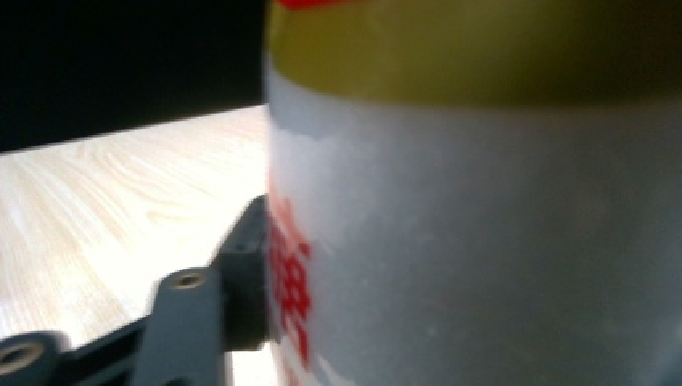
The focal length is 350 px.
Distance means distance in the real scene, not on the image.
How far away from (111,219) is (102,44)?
0.34 metres

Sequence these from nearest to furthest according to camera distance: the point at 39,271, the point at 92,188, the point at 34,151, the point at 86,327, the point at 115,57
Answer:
the point at 86,327, the point at 39,271, the point at 92,188, the point at 34,151, the point at 115,57

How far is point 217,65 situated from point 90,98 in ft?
0.64

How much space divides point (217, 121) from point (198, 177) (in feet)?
0.71

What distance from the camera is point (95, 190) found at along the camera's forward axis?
1.073 feet

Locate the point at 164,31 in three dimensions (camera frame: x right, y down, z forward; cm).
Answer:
(-26.6, -24.5, 52.6)

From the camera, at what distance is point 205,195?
0.31 m

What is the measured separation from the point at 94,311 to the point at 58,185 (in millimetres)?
216

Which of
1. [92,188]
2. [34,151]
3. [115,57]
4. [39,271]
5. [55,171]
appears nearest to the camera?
[39,271]

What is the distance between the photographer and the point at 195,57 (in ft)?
1.85

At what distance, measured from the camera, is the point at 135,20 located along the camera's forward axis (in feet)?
1.63

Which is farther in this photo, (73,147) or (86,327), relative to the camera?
(73,147)

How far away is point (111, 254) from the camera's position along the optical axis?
0.774ft

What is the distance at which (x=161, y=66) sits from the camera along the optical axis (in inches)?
21.34

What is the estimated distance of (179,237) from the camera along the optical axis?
0.25 meters

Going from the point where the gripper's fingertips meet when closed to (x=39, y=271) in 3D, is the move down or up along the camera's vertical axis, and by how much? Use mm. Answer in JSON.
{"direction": "down", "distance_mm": 44}

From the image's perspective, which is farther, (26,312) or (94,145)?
(94,145)

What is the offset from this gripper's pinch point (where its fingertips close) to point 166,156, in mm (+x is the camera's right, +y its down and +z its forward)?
(-211, -48, 292)

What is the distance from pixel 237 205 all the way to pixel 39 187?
0.21 metres

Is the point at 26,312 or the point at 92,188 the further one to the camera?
the point at 92,188

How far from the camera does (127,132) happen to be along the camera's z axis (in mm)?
495

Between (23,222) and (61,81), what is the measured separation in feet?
0.95

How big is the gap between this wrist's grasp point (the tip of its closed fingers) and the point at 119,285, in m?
0.18

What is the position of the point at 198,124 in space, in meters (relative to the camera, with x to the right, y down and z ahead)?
(-0.212, -0.102, 0.523)

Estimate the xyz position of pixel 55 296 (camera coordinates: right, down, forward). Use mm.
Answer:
(-165, 60, 201)

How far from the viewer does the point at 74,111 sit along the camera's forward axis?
0.49 metres
